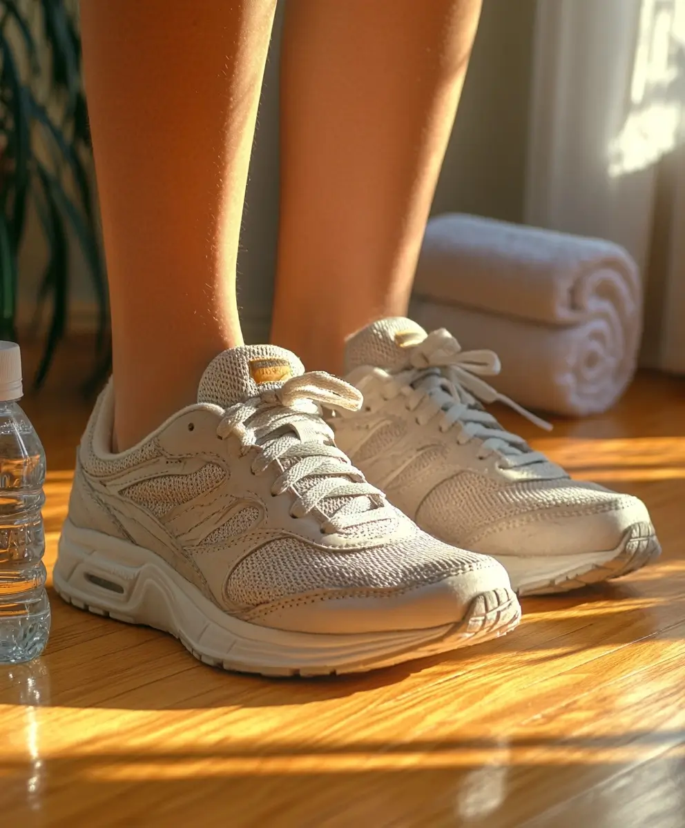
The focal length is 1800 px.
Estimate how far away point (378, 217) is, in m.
0.974
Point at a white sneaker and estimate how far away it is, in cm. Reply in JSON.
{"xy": [266, 535], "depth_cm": 84.3}
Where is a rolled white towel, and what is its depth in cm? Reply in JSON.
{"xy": [534, 309], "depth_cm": 136.5}
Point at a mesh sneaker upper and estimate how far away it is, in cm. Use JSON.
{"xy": [245, 508], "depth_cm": 85.3}
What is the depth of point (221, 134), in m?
0.843
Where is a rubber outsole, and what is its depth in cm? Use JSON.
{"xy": [242, 640], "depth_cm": 83.6}
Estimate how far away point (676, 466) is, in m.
1.199
